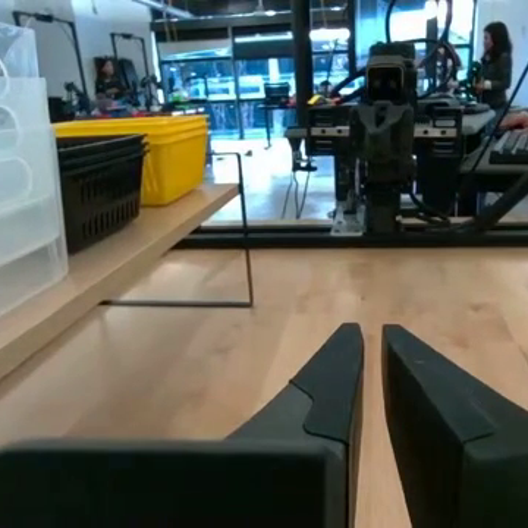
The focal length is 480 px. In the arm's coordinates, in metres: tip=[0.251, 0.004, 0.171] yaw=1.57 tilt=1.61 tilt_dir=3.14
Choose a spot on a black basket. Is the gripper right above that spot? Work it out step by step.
Black basket: pixel (100, 160)
Spot straight below the gripper: below the picture
Error right in the picture ≈ -0.157 m
Error up in the picture ≈ 0.221 m
Picture right, in the arm's axes = (cos(yaw), sin(yaw)) = (cos(1.57), sin(1.57)) = (0.001, 1.000)
Picture up, in the arm's axes = (-sin(yaw), cos(yaw)) = (-1.000, 0.001)
Move = error right × picture right + error up × picture up = -0.157 × (0.001, 1.000) + 0.221 × (-1.000, 0.001) = (-0.221, -0.157) m
Target = tip + move = (0.251, 0.004) + (-0.221, -0.157) = (0.030, -0.153) m
Length of the move = √((-0.221)² + (-0.157)²) = 0.271 m
Lined up (within 0.02 m)? 0.271 ≥ 0.02, so no
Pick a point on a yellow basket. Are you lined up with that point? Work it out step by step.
Yellow basket: pixel (175, 162)
Spot straight below the gripper: below the picture
Error right in the picture ≈ -0.146 m
Error up in the picture ≈ 0.345 m
Picture right, in the arm's axes = (cos(yaw), sin(yaw)) = (cos(1.57), sin(1.57)) = (0.001, 1.000)
Picture up, in the arm's axes = (-sin(yaw), cos(yaw)) = (-1.000, 0.001)
Move = error right × picture right + error up × picture up = -0.146 × (0.001, 1.000) + 0.345 × (-1.000, 0.001) = (-0.345, -0.146) m
Target = tip + move = (0.251, 0.004) + (-0.345, -0.146) = (-0.094, -0.142) m
Length of the move = √((-0.345)² + (-0.146)²) = 0.375 m
Lined up (within 0.02 m)? 0.375 ≥ 0.02, so no
